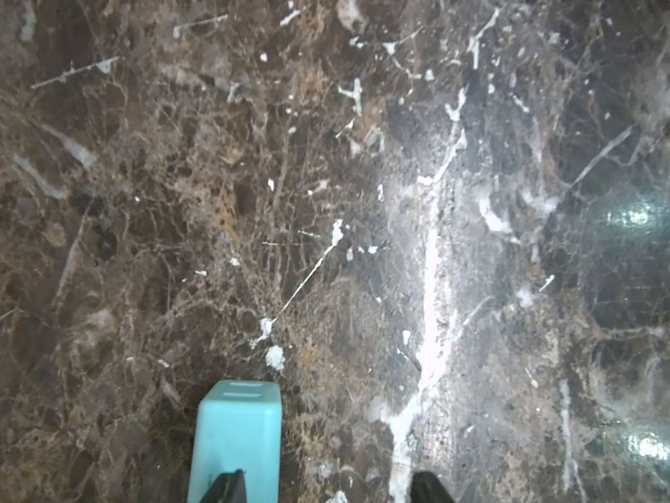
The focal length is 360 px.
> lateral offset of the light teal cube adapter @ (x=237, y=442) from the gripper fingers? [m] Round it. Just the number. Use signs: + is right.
-0.03
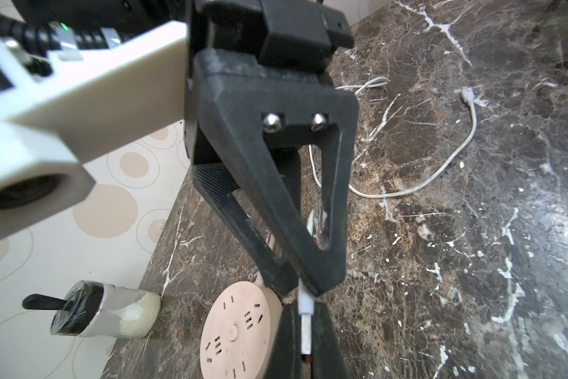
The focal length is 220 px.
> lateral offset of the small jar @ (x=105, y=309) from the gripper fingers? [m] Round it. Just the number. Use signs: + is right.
-0.28
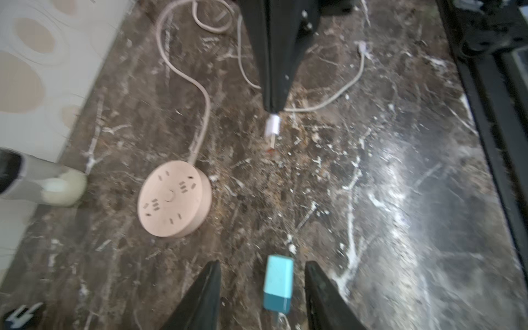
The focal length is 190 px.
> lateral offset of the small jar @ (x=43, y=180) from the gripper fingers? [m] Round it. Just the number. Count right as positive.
-0.34
